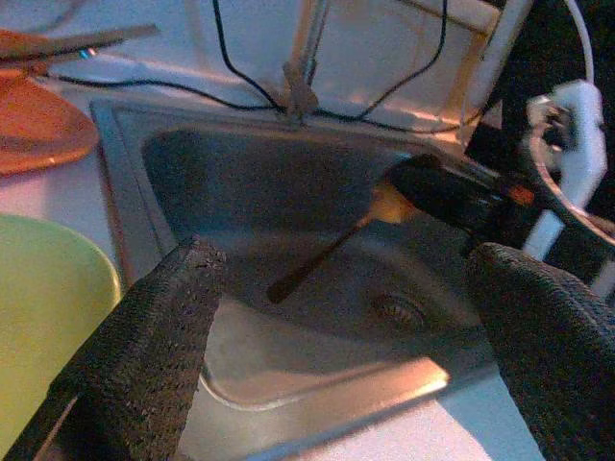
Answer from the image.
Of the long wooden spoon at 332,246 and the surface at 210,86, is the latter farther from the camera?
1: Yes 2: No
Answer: 2
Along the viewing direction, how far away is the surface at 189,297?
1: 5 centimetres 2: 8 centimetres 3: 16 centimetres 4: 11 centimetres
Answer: 2
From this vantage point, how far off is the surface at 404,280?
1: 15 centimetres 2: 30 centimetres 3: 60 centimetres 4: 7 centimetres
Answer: 3
